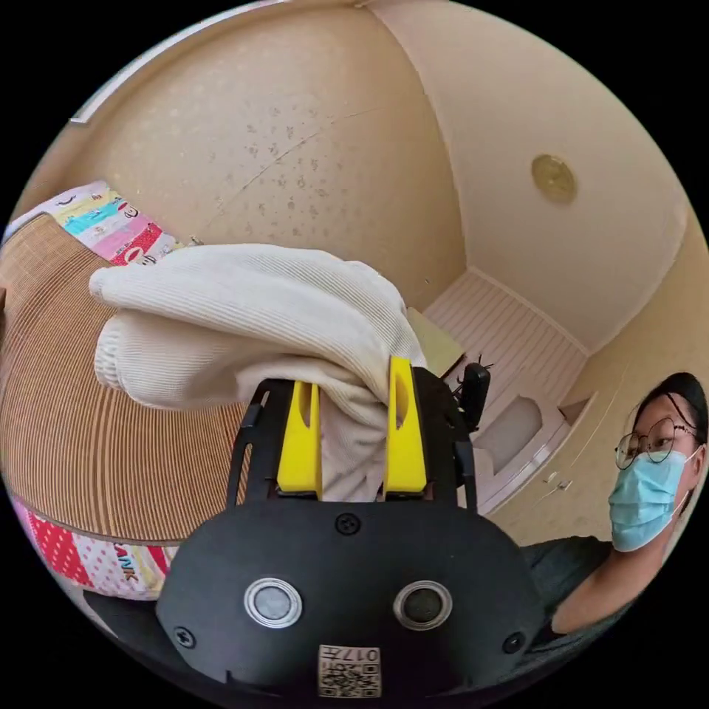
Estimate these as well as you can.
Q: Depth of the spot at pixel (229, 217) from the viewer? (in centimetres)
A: 101.5
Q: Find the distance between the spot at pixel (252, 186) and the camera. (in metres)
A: 0.949
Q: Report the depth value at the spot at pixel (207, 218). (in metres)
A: 0.931
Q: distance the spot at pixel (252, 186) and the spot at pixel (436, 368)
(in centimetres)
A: 230.1
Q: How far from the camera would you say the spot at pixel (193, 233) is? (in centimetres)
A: 93.7
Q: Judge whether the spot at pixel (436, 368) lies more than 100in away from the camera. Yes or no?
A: no
